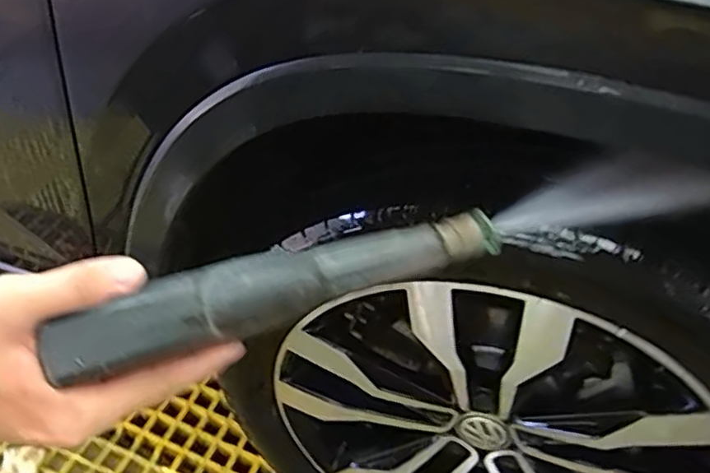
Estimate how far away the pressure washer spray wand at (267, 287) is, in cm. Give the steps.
Edges: (37, 358), (491, 222)
Physical span ~ 26.4 cm
Span in pixels = sqrt((491 - 37)**2 + (358 - 222)**2) = 474 px
Focal length ~ 640 px
Distance = focal length * physical span / span in pixels = 640 * 26.4 / 474 = 35.6 cm
